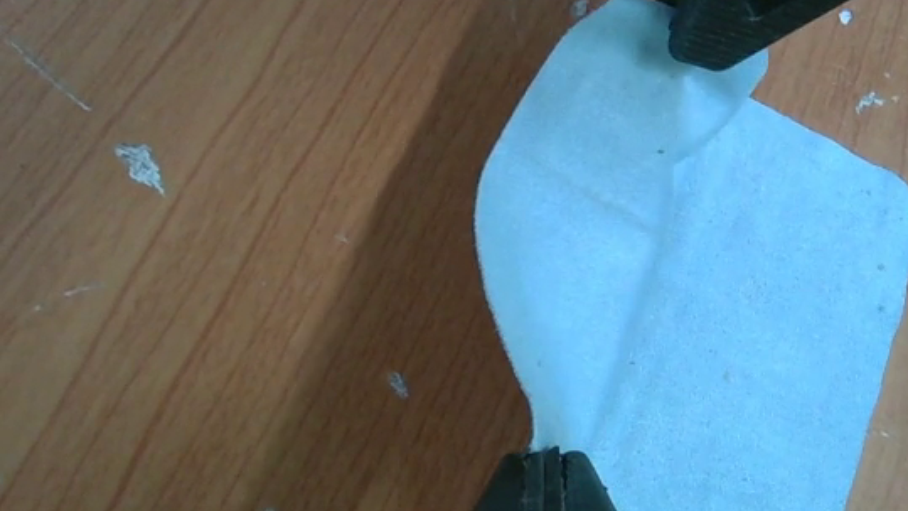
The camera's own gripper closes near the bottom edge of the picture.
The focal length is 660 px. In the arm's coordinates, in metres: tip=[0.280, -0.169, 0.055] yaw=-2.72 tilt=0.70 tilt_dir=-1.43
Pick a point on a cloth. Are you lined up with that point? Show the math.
Cloth: at (698, 263)
Going straight down, the gripper lands at: (542, 494)
Error right in the picture ≈ 0.050 m
Error up in the picture ≈ 0.046 m
Picture right, in the arm's axes = (cos(yaw), sin(yaw)) = (cos(-2.72), sin(-2.72)) = (-0.912, -0.409)
Picture up, in the arm's axes = (-sin(yaw), cos(yaw)) = (0.409, -0.912)
Move = error right × picture right + error up × picture up = 0.050 × (-0.912, -0.409) + 0.046 × (0.409, -0.912) = (-0.027, -0.062) m
Goal = tip + move = (0.280, -0.169) + (-0.027, -0.062) = (0.253, -0.231) m
Length of the move = √((-0.027)² + (-0.062)²) = 0.068 m
Lined up (within 0.02 m)? 0.068 ≥ 0.02, so no
